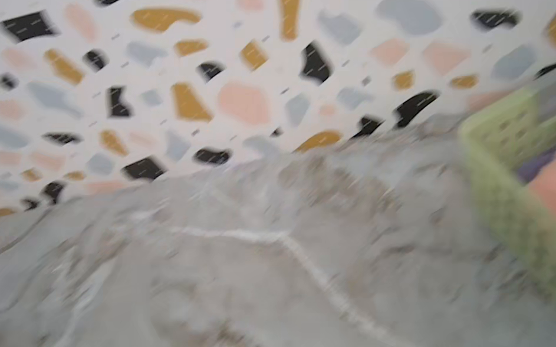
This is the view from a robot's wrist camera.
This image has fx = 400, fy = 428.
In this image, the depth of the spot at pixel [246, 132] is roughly 18.9 in.
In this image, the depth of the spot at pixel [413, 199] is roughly 14.1 in.
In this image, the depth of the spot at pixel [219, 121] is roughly 18.6 in.
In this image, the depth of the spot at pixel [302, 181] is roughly 16.6 in.
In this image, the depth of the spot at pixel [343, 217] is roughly 14.7 in.
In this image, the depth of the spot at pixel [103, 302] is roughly 16.0 in.
